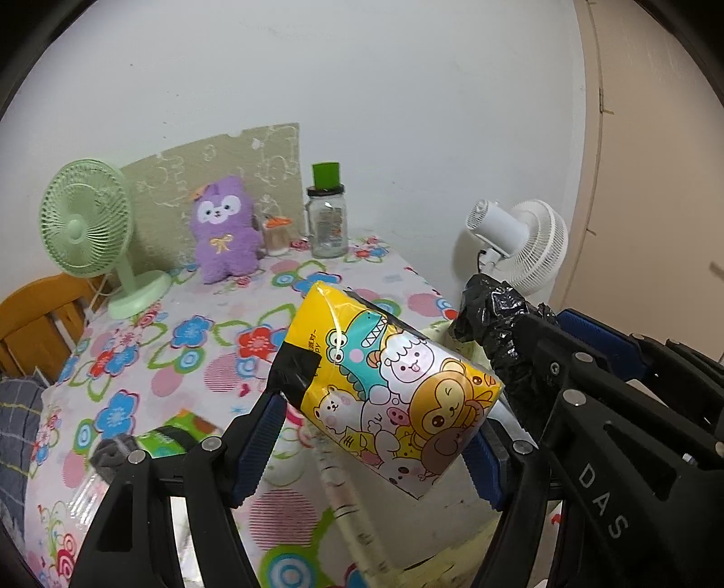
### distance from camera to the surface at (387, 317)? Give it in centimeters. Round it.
9

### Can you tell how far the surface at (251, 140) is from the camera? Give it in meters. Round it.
0.47

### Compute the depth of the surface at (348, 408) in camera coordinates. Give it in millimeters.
87

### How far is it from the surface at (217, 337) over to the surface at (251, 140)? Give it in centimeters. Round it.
42

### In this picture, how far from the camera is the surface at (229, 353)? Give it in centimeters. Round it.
33

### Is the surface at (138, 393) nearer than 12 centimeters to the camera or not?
Nope

